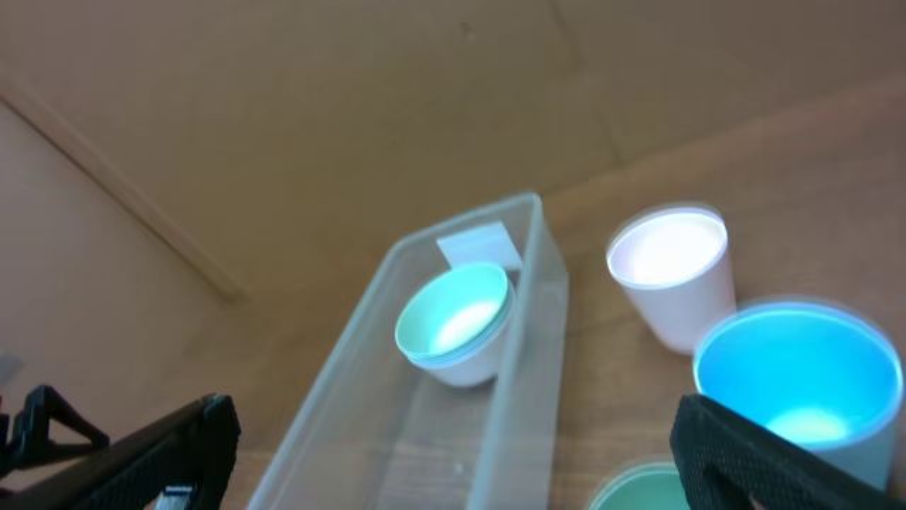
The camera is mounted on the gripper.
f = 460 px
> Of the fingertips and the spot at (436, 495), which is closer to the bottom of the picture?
The spot at (436, 495) is closer to the bottom edge than the fingertips.
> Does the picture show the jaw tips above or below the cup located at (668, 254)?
The jaw tips appear below the cup located at (668, 254) in the picture.
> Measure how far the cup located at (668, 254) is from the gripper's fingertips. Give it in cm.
29.8 cm away.
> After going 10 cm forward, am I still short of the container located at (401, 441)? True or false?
True.
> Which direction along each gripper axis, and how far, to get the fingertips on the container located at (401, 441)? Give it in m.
Move 0.046 m left, 0.264 m down and 0.243 m forward.
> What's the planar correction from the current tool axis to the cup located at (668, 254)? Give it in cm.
To line the gripper up with the cup located at (668, 254) in its own frame, it should move 16.2 cm right and 7.1 cm down.
